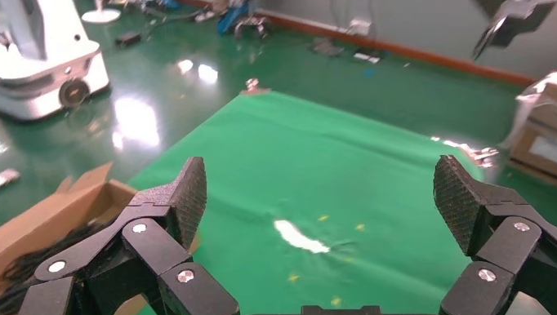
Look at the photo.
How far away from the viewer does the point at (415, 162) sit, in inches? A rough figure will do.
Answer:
28in
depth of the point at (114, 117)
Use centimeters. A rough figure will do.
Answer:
202cm
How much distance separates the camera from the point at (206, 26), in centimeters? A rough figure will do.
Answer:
326cm
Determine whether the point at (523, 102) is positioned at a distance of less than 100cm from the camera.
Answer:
No
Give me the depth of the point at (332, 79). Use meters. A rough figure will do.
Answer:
2.55m
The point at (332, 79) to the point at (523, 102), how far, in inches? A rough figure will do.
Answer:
48in
